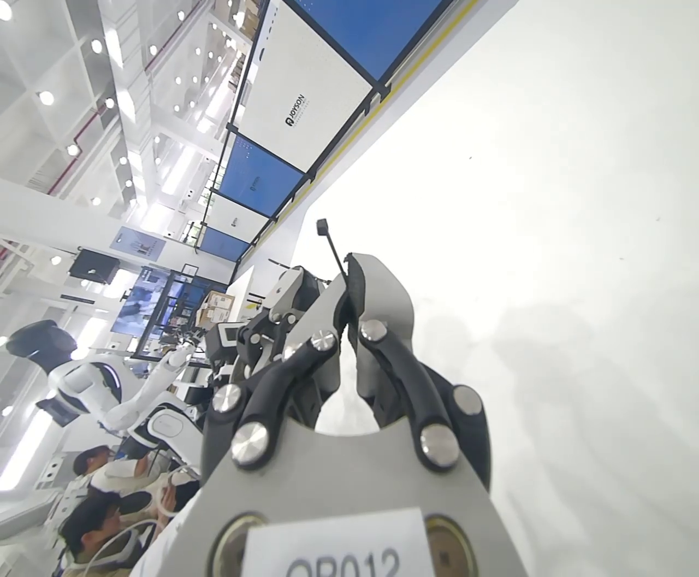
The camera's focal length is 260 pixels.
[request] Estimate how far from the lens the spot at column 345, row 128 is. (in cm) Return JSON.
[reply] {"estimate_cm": 245.9}
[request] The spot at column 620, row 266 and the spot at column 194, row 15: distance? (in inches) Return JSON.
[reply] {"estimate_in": 293.0}
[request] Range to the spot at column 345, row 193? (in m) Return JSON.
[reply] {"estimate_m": 0.563}
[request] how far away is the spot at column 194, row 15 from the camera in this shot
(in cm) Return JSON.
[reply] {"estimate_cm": 463.6}
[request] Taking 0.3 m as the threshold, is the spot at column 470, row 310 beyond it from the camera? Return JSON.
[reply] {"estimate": false}
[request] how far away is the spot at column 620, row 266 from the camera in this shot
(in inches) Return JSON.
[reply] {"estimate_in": 6.2}
